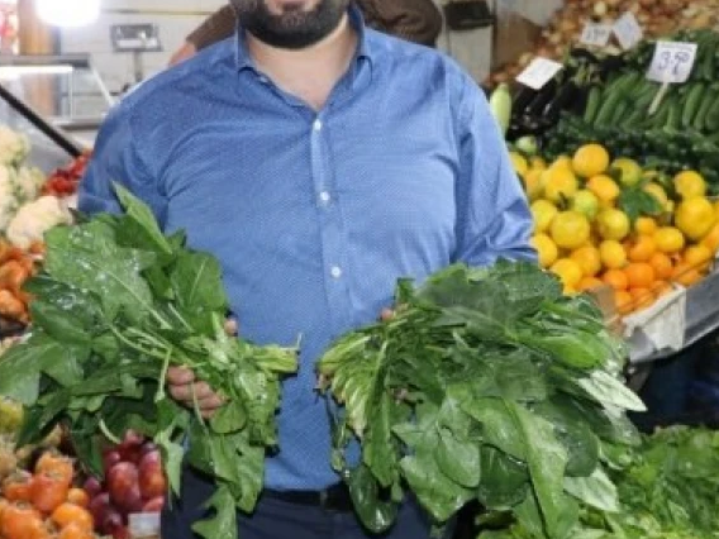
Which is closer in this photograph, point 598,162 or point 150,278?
point 150,278

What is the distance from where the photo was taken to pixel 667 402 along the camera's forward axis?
5.15 meters

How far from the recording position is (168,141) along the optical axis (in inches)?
98.3

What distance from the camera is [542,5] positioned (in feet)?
26.8

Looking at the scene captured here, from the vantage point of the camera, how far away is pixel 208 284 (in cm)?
222

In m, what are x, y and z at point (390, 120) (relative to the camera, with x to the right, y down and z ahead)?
(0.06, -0.29, 2.47)

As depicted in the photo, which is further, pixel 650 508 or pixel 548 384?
pixel 650 508

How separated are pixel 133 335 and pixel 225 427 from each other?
0.73 ft

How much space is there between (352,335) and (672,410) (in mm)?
3229

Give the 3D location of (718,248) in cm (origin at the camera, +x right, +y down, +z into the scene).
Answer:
(130, -8, 465)

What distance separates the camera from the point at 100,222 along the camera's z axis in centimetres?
224

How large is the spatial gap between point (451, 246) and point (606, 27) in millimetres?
4944

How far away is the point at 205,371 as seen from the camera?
2.15 m

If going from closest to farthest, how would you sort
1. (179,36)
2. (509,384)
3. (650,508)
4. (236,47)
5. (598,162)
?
(509,384) < (236,47) < (650,508) < (598,162) < (179,36)

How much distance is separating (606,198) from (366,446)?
9.07 feet

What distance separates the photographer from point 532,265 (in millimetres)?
2277

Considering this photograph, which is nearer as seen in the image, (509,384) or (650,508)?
(509,384)

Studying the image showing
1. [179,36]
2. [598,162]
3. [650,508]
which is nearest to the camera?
[650,508]

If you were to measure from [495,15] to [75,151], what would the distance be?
9.04 feet

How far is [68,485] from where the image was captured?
154 inches

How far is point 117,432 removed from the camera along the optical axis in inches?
89.6

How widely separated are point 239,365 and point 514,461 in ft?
1.61

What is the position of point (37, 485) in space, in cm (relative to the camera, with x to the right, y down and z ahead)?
(-96, 64, 383)
